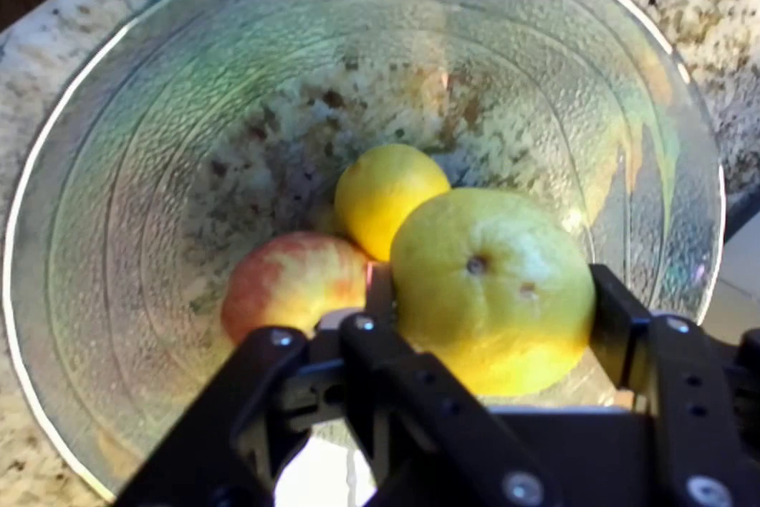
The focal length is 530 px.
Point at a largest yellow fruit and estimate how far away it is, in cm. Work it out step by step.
Pixel: (493, 280)
Opposite edges: (406, 218), (579, 358)
Span in the image = sqrt((579 - 406)^2 + (358 - 218)^2) = 223 px
Real span: about 6.3 cm
Depth = focal length * real span / span in the image = 530 * 6.3 / 223 = 15.0 cm
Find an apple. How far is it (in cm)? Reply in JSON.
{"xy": [299, 278], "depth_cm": 23.0}
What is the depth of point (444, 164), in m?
0.30
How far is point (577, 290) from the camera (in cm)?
14.5
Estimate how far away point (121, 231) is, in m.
0.27
